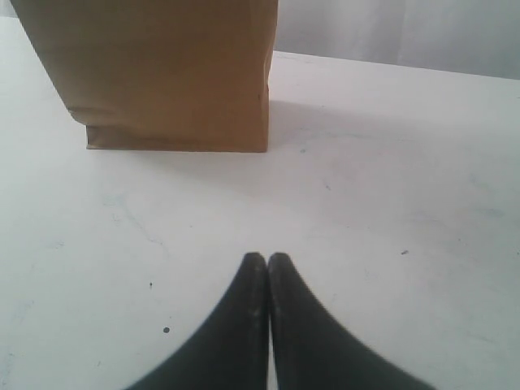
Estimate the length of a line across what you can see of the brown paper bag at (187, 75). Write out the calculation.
Real size ≈ 22.4 cm
Edge pixels: (49, 75), (267, 75)
Size in pixels = 267 - 49 = 218 px
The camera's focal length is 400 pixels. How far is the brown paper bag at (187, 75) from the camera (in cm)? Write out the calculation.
Depth = focal length * real size / size in pixels = 400 * 22.4 / 218 = 41.1 cm
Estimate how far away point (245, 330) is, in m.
0.077
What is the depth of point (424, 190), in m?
0.408
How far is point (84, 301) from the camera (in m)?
0.304
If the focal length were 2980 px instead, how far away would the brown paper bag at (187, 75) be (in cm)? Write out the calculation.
Depth = focal length * real size / size in pixels = 2980 * 22.4 / 218 = 306.2 cm
